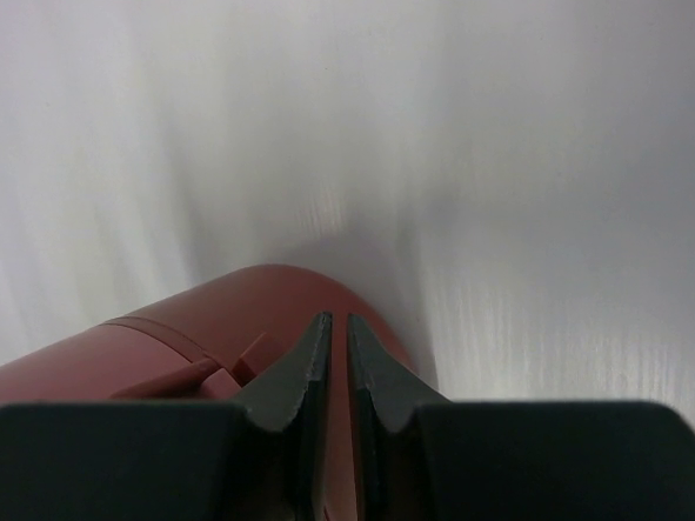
Can you tell me which is farther away, pixel (x=255, y=234) or pixel (x=84, y=120)? Use a full sentence.
Comparing pixel (x=84, y=120) and pixel (x=255, y=234), the more distant object is pixel (x=84, y=120).

How far apart are pixel (x=680, y=292) and pixel (x=623, y=476) in real space, point to point? Tell me briefly.
As the crow flies, pixel (x=680, y=292) to pixel (x=623, y=476) is 151 millimeters.

quick check: pixel (x=680, y=292) or pixel (x=271, y=157) closer to cam? Use a full sentence.
Checking pixel (x=680, y=292) against pixel (x=271, y=157), the one with less depth is pixel (x=680, y=292).

Along the viewing direction, how far away is pixel (x=37, y=151)? Tell me briefly.
The camera depth at pixel (x=37, y=151) is 340 millimeters.

Which is at less depth: pixel (x=442, y=396) or pixel (x=623, y=476)? Use a full sentence.
Pixel (x=442, y=396) and pixel (x=623, y=476) differ in depth, and the closer of them is pixel (x=623, y=476).

distance from pixel (x=84, y=120) to pixel (x=37, y=151)? Tell me briefly.
Pixel (x=84, y=120) and pixel (x=37, y=151) sit about 75 millimeters from each other.

Give me the direct distance from pixel (x=255, y=234) to pixel (x=442, y=396). Tell me briefly.
The straight-line distance between pixel (x=255, y=234) and pixel (x=442, y=396) is 181 millimeters.

